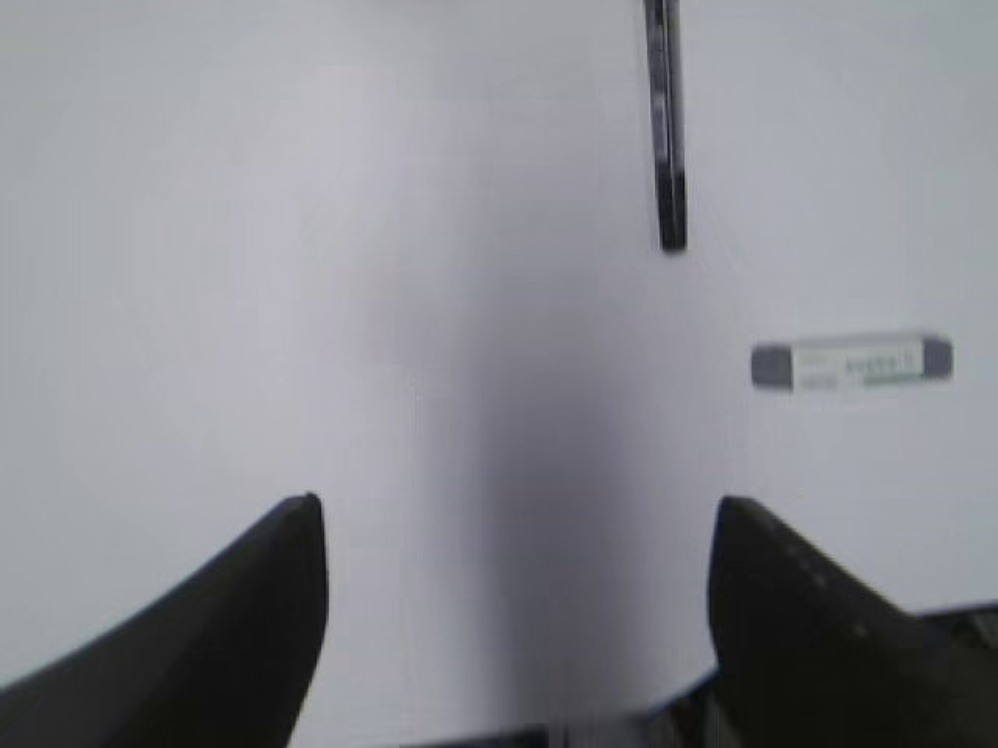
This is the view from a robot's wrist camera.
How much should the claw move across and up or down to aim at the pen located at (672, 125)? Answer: right 5.1 centimeters and up 5.4 centimeters
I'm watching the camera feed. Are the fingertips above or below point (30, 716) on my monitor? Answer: above
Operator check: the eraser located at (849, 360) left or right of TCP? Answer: right
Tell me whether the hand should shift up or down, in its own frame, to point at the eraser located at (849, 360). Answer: down
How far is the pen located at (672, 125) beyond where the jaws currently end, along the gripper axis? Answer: 15.4 centimeters
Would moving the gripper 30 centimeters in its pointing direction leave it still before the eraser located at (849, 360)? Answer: nope
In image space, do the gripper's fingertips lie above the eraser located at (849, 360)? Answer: nope
